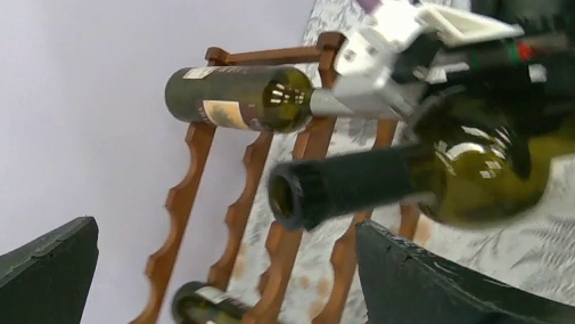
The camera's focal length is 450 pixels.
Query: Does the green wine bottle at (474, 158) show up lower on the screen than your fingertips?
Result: no
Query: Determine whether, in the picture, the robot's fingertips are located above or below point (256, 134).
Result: below
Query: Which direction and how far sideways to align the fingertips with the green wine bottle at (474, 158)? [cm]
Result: 10.9 centimetres to the right
